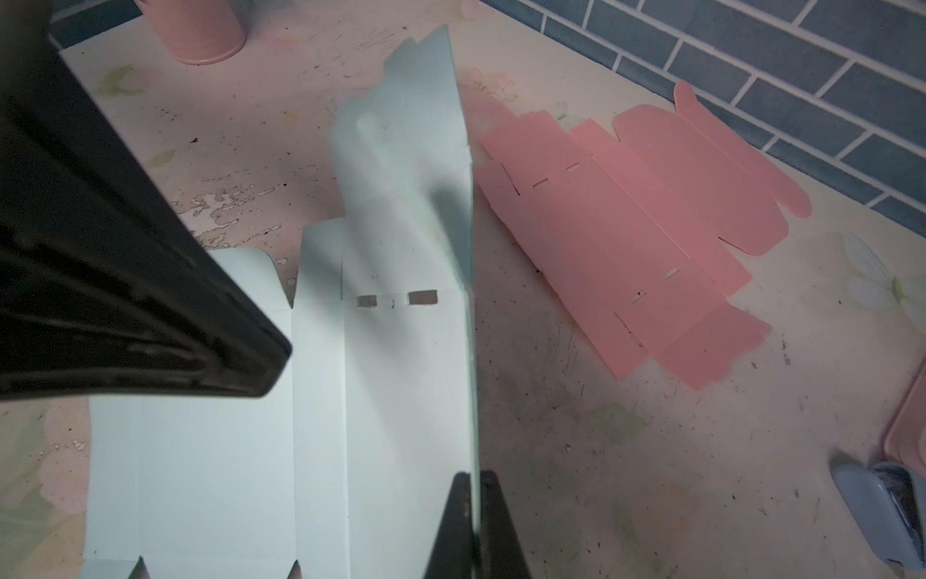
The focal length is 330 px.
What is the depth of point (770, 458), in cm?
25.2
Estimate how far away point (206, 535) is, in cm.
17.4
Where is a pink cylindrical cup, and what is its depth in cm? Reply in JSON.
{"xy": [197, 27], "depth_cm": 37.5}
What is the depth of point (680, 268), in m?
0.32
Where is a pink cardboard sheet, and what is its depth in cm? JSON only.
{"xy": [779, 186], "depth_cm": 36.5}
